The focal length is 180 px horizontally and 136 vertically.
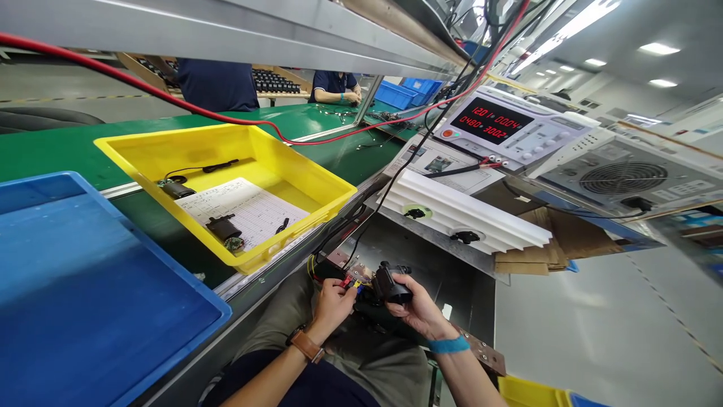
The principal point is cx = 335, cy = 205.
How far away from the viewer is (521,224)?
1.793 feet

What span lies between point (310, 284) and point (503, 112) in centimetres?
87.3

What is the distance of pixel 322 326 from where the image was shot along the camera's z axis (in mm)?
326

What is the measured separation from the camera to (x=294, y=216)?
540mm

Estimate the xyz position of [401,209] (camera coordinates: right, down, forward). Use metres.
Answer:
(0.252, 0.022, 0.674)

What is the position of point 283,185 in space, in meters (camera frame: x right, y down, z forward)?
(-0.190, -0.094, 0.643)

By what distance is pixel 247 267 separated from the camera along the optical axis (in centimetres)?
39.4

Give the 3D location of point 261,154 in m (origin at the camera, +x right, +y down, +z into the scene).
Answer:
(-0.255, -0.233, 0.610)

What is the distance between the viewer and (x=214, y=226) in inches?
16.38

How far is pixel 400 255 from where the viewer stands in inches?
35.35

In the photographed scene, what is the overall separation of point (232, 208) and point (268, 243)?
287 millimetres

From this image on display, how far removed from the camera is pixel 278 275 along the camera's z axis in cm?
107.4

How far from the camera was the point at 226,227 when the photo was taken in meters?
0.43

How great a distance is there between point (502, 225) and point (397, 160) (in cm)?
42.2

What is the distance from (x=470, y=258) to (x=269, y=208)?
729 mm

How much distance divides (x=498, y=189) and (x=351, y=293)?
2.587 ft

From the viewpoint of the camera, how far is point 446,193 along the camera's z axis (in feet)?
1.85
